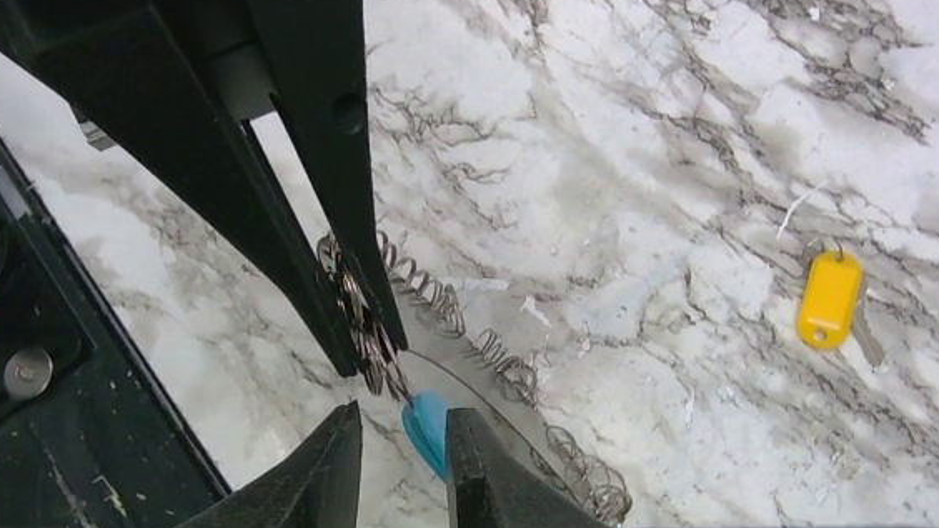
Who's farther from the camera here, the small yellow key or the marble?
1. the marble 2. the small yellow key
1
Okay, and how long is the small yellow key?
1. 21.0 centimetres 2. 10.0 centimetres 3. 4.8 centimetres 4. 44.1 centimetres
3
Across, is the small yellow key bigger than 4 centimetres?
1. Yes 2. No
2
